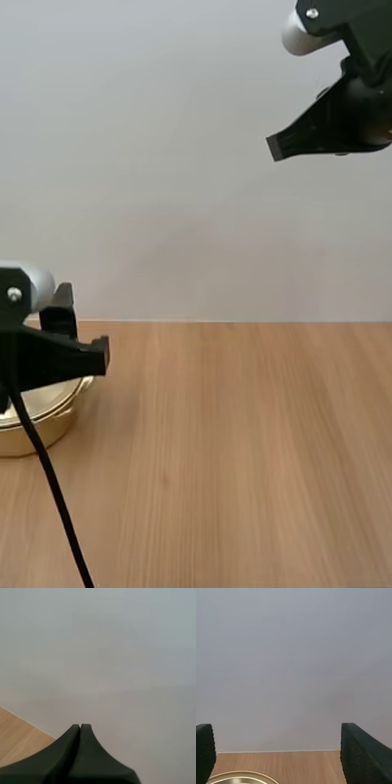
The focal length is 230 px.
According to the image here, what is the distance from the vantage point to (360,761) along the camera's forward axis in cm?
8.8

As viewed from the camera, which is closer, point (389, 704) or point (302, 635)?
point (302, 635)

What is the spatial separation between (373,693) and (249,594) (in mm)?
322

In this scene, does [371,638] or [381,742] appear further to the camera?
[381,742]

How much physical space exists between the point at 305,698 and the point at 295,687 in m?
0.03

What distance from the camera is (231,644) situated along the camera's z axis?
44.7 cm

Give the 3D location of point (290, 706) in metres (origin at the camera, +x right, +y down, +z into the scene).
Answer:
(-0.007, 0.046, 0.501)

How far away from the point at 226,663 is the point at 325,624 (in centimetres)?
21.3

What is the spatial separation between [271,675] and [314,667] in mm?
91

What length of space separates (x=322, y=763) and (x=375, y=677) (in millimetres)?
218

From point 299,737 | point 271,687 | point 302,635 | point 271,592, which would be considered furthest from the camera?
point 299,737

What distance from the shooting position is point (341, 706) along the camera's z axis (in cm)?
50.0

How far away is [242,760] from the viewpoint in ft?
1.71

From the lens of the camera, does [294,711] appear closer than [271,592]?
No

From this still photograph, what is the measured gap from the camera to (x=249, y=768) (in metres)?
0.49

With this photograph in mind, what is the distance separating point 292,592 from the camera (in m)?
0.41

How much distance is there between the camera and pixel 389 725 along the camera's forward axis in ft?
1.69

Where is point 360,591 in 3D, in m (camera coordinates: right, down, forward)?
(0.122, -0.176, 0.409)

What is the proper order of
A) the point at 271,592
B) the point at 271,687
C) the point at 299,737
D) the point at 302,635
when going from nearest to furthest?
the point at 271,592
the point at 302,635
the point at 271,687
the point at 299,737

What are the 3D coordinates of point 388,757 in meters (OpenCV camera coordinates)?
(0.032, 0.024, 0.077)

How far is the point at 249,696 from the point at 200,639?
5.91 inches

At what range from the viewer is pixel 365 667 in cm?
46.6

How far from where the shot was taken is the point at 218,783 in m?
0.36
